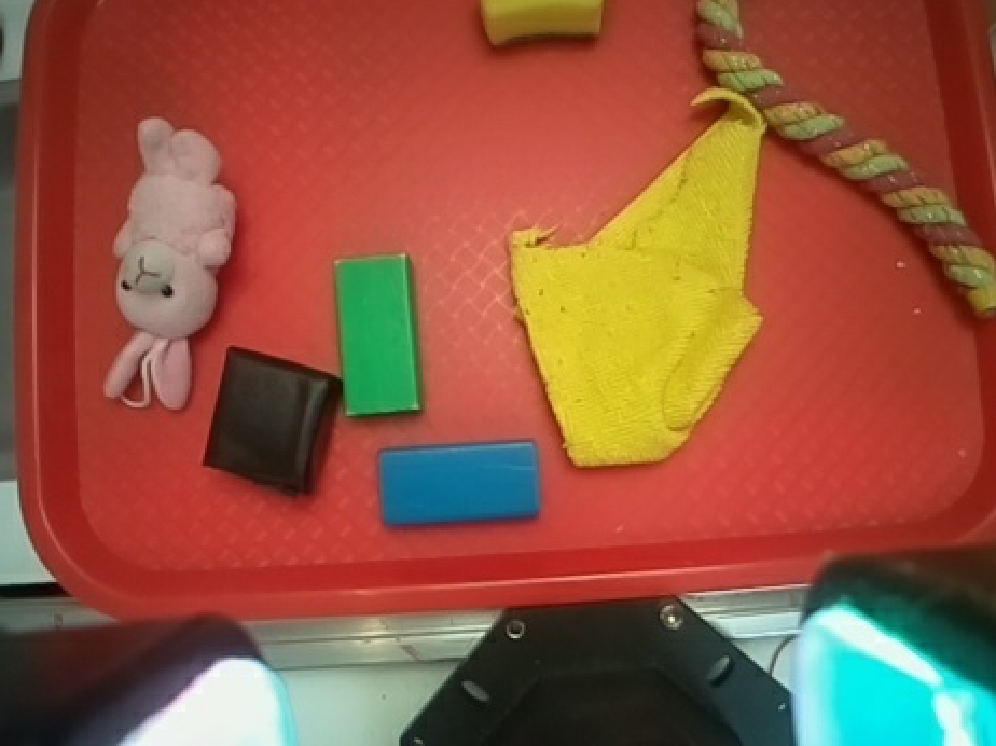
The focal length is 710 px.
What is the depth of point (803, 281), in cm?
30.6
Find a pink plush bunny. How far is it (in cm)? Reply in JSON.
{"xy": [167, 255], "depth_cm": 27.9}
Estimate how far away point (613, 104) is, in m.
0.31
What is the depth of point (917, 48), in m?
0.31
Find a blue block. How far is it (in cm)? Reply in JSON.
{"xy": [458, 481], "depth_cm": 28.8}
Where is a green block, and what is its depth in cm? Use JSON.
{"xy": [378, 333], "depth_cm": 29.0}
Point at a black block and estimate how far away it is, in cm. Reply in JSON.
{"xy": [272, 417], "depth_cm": 28.3}
